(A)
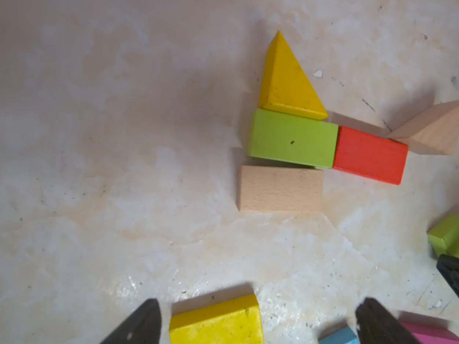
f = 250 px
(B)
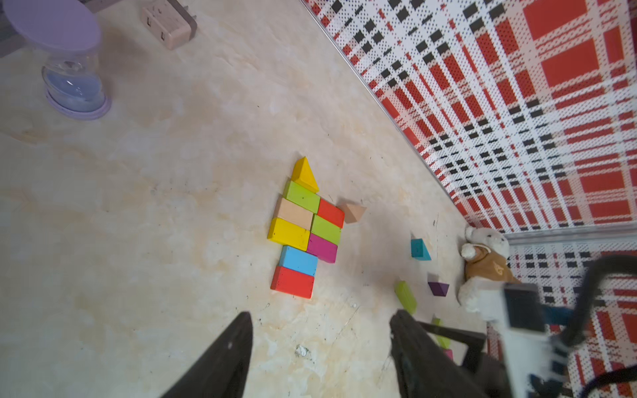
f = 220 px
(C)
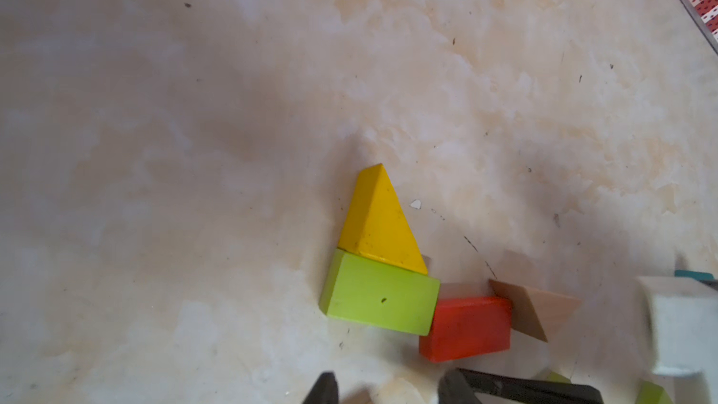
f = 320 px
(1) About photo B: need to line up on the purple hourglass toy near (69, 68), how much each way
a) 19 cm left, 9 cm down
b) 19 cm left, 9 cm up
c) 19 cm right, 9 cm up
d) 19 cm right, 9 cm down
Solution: b)
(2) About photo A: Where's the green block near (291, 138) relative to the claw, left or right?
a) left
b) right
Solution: b)
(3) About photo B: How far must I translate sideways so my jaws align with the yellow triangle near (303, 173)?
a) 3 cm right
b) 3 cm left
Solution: b)
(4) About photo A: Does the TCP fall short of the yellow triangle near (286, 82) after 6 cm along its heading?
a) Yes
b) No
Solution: a)
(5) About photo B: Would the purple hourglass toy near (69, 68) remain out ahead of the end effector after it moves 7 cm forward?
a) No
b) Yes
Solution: b)
